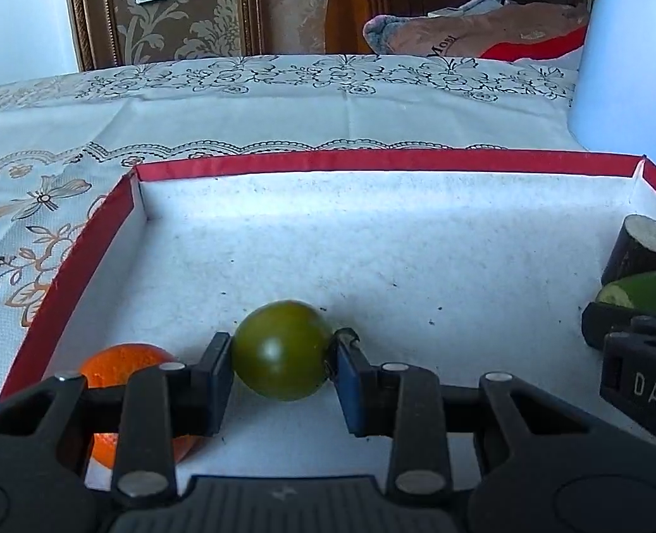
Which object, the point at (302, 419) or the point at (492, 209), has more distance to the camera?
=> the point at (492, 209)
From the camera's point of view, is the point at (25, 371) or the point at (527, 431) farther away?
=> the point at (25, 371)
Depth to the point at (608, 184), please. Report lengths in inches. Roughly is fine.
=> approx. 10 inches
Say how far the point at (237, 178) is from the point at (82, 24). Report lengths in inches. Roughly is fine.
=> approx. 28 inches
Is the point at (237, 178) nearer the camera than the point at (82, 24), or is it the reverse?
=> the point at (237, 178)
